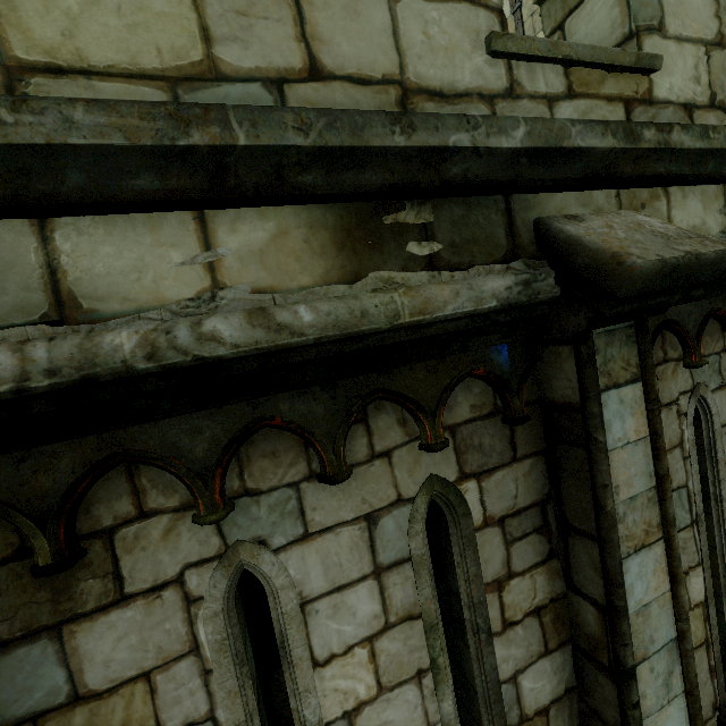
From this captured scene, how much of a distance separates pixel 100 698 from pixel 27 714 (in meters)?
0.22

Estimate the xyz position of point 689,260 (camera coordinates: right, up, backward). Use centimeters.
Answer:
(137, 43, -152)

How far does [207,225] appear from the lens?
130cm

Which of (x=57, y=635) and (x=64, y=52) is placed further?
(x=57, y=635)

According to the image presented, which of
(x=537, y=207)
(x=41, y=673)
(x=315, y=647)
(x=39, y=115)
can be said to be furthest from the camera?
(x=537, y=207)

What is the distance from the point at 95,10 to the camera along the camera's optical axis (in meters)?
1.19

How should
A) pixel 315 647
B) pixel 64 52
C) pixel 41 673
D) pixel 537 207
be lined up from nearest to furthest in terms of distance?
pixel 64 52
pixel 41 673
pixel 315 647
pixel 537 207

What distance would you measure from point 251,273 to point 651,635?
112 inches

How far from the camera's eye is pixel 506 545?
6.70 ft

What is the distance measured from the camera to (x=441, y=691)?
1.89 meters

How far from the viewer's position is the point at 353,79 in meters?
1.50

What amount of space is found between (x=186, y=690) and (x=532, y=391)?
2161mm

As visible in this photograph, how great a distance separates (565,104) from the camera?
6.19 feet

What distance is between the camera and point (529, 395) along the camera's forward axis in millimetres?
2092

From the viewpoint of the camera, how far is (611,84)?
6.53 feet

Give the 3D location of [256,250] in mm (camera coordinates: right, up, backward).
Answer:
(-398, 424, -1363)

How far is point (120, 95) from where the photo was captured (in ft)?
3.97

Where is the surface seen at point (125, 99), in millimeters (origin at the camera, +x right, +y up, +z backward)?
(-795, 883, -1215)

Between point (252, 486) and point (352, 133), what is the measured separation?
1469mm

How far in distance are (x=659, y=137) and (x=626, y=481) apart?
1832mm

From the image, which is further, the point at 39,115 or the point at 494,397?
the point at 494,397

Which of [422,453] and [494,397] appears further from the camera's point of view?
[494,397]

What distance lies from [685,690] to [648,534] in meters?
1.02
